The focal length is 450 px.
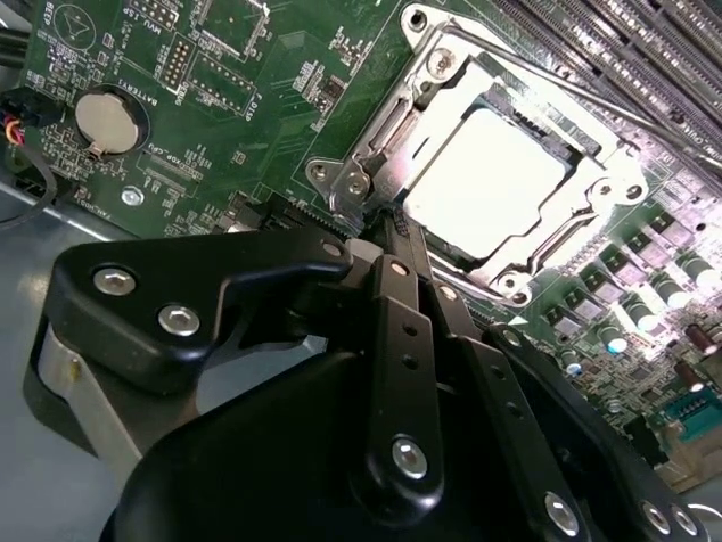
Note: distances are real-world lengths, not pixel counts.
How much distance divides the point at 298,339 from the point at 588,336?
0.460ft

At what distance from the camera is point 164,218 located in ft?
0.559

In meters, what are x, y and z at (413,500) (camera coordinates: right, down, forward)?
(0.007, 0.031, 0.060)

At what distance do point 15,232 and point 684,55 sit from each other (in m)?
0.224

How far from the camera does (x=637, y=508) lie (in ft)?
0.262

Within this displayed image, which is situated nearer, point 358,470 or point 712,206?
point 358,470

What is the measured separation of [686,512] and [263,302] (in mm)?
96

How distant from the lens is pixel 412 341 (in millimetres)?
92

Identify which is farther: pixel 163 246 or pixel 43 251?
pixel 43 251

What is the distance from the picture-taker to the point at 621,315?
0.612ft

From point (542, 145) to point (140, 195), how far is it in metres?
0.141

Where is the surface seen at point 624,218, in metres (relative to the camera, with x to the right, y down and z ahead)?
(0.096, -0.019, 0.163)

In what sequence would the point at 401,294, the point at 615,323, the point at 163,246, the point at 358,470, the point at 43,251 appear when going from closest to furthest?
1. the point at 358,470
2. the point at 163,246
3. the point at 401,294
4. the point at 43,251
5. the point at 615,323

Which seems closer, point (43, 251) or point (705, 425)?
point (43, 251)

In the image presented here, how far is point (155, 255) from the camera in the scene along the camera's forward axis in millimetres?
84

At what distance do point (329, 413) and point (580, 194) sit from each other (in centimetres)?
12.4

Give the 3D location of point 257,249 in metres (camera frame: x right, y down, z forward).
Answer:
(-0.023, -0.005, 0.101)

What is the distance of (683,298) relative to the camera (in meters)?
0.171

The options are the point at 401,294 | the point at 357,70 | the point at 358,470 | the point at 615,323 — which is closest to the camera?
the point at 358,470

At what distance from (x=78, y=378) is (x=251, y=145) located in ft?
0.333

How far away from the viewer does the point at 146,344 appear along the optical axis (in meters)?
0.068

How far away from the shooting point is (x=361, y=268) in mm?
124

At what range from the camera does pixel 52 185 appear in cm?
14.8
